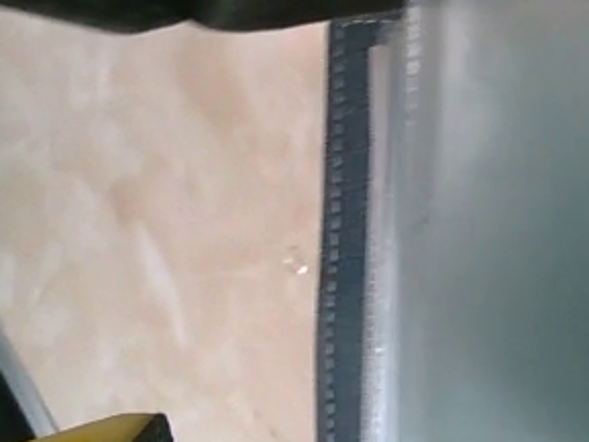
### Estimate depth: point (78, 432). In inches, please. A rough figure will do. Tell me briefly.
Point (78, 432) appears at a camera distance of 4 inches.

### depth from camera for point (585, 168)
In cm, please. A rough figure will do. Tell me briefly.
The z-distance from the camera to point (585, 168) is 10 centimeters.

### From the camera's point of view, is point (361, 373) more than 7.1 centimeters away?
Yes.

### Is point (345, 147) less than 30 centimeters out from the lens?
Yes.

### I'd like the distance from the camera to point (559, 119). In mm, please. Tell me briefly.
In camera coordinates, point (559, 119) has a depth of 95 millimeters.

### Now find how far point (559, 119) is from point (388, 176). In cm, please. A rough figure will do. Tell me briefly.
A string stretched from point (388, 176) to point (559, 119) would measure 6 centimeters.

